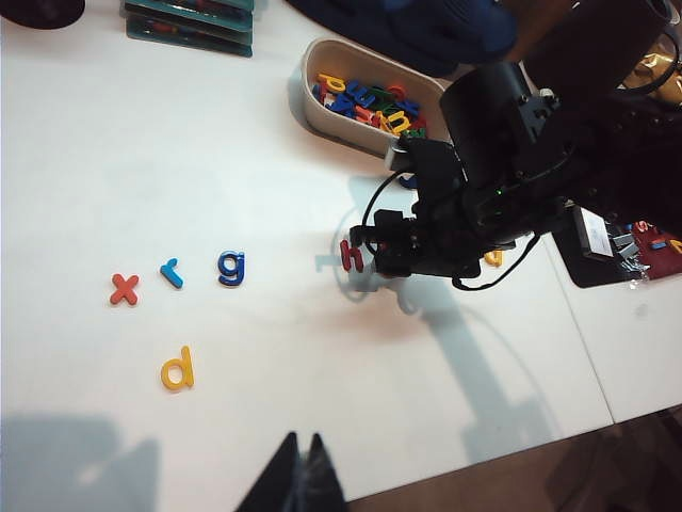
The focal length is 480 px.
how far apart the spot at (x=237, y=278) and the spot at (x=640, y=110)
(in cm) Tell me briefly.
Around 32.3 centimetres.
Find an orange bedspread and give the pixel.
The camera can't see the orange bedspread from here.
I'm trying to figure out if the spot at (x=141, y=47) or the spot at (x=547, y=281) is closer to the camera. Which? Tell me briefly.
Going with the spot at (x=141, y=47).
